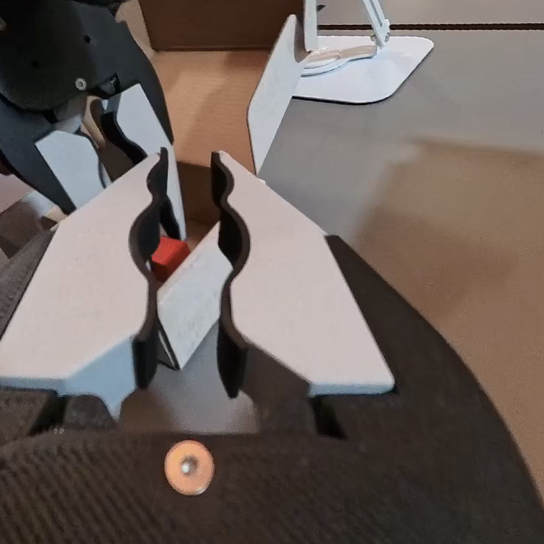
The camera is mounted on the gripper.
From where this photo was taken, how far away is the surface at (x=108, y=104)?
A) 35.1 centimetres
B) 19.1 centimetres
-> B
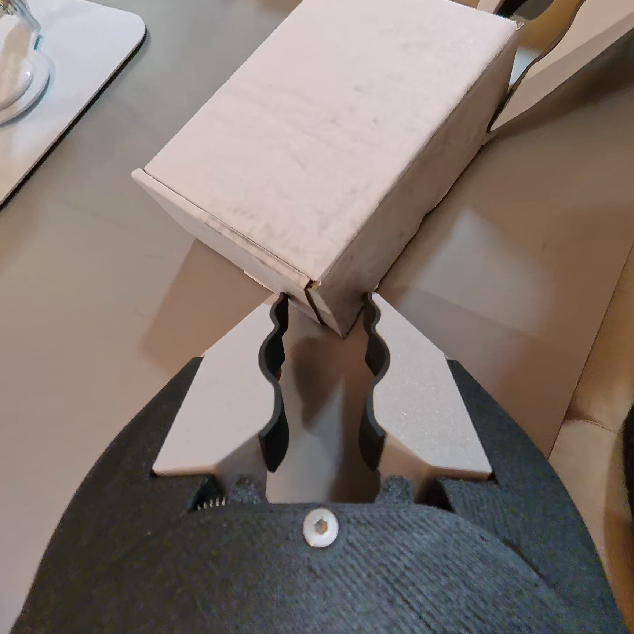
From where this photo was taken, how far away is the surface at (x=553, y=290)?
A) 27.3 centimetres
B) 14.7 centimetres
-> B
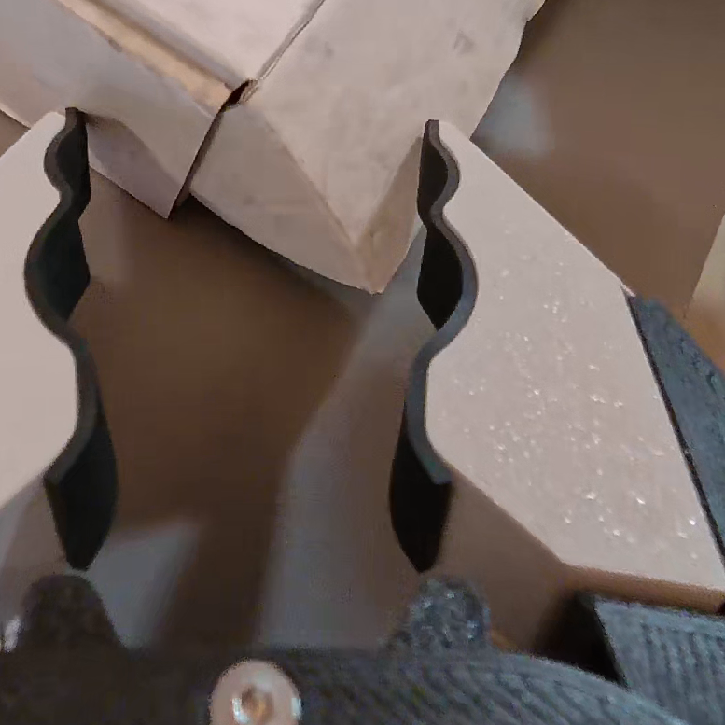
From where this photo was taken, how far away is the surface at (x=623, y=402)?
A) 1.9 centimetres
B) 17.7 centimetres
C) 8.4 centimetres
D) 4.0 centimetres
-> C
